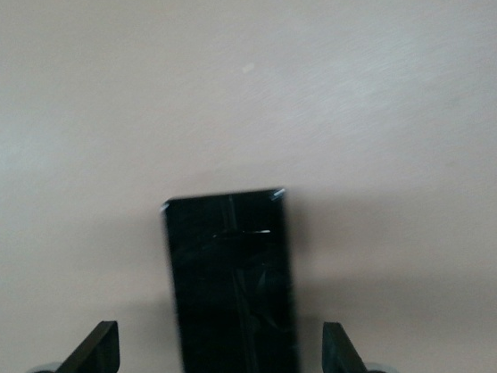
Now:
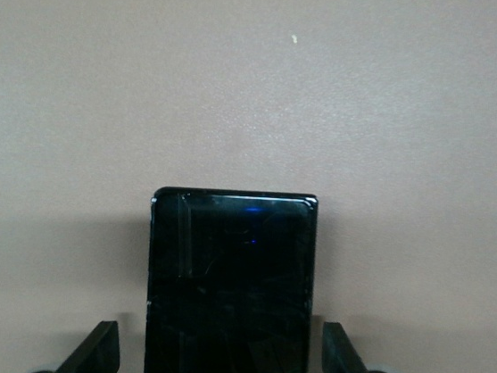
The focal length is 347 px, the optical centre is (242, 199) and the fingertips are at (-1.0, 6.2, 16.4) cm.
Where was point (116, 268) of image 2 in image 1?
[145, 254]
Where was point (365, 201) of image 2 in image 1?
[327, 184]
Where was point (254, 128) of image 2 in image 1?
[230, 141]
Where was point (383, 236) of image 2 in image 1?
[347, 210]
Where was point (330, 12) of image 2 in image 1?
[273, 40]
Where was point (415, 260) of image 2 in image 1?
[379, 229]
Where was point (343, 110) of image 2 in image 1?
[296, 116]
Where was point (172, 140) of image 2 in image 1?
[171, 157]
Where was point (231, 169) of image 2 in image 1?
[219, 174]
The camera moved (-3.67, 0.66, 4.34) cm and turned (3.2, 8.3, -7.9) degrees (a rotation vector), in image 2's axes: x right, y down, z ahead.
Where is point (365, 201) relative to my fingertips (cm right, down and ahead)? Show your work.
In image 1: (327, 184)
Lens distortion: small
With the camera's turn undone = (327, 184) rotated by (-3.2, -8.3, 7.9) degrees = (275, 212)
Disparity in x = 275 - 365 = -90 px
Pixels from centre = 275 - 242 = 33 px
Depth = (focal length * move right - pixels from centre * move ahead) / disparity = (347 * (-3.67) - 33 * 4.34) / (-90) = (-1273.49 - 143.22) / (-90) = -1416.71 / (-90) = 15.7 cm
Right of the camera = (x - centre x) * depth / focal length = (365 - 242) * 15.7 / 347 = 5.6 cm
Down from the camera = (y - centre y) * depth / focal length = (201 - 199) * 15.7 / 347 = 0.1 cm
From the fingertips = (right, down, depth) - fingertips = (5.6, 0.1, 15.7) - (-1.0, 6.2, 16.4) = (6.6, -6.1, -0.7) cm
Is that point where the fingertips would close? no
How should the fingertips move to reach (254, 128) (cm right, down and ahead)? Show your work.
In image 1: (230, 141)
Lens distortion: small
With the camera's turn undone = (230, 141) rotated by (-3.2, -8.3, 7.9) degrees = (186, 155)
Disparity in x = 186 - 254 = -68 px
Pixels from centre = 186 - 242 = -56 px
Depth = (focal length * move right - pixels from centre * move ahead) / disparity = (347 * (-3.67) - (-56) * 4.34) / (-68) = (-1273.49 - (-243.04)) / (-68) = -1030.45 / (-68) = 15.2 cm
Right of the camera = (x - centre x) * depth / focal length = (254 - 242) * 15.2 / 347 = 0.5 cm
Down from the camera = (y - centre y) * depth / focal length = (128 - 199) * 15.2 / 347 = -3.1 cm
From the fingertips = (right, down, depth) - fingertips = (0.5, -3.1, 15.2) - (-1.0, 6.2, 16.4) = (1.5, -9.3, -1.2) cm
Is that point where the fingertips would close? no
